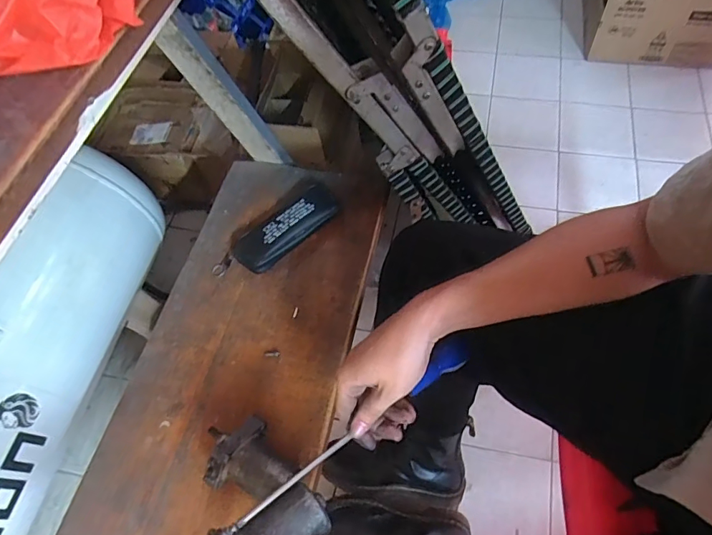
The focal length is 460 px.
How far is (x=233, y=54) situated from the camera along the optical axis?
3.772 ft

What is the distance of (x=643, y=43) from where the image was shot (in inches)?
46.76

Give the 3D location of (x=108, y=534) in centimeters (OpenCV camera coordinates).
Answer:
(-26.5, 28.8, 51.2)

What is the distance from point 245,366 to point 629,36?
1306 mm

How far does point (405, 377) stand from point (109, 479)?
1.237 ft

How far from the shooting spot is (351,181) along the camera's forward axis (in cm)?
71.3

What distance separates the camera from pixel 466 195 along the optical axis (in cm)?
109.7

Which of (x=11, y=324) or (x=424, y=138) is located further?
(x=11, y=324)

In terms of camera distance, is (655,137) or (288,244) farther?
(655,137)

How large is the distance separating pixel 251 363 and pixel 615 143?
1089 millimetres

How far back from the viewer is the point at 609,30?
3.894 ft

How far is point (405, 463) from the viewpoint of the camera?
29.99 inches

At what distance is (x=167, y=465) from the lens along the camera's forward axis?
542mm

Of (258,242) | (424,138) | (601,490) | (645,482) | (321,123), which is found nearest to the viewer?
(645,482)

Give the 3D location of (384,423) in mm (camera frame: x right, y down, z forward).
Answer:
(29, 152, 441)

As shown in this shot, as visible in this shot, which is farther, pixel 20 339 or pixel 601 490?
pixel 20 339

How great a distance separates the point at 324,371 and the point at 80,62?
0.40 meters

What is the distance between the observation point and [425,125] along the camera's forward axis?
0.56m

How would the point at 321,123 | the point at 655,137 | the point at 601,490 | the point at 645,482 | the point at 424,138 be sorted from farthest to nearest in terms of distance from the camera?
the point at 655,137 > the point at 321,123 > the point at 424,138 > the point at 601,490 > the point at 645,482

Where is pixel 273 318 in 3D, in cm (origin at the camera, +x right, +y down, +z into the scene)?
(-10.9, 6.8, 62.3)

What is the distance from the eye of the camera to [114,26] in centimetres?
32.2

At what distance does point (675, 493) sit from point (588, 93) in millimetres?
1173

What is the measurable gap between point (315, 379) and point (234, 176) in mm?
366
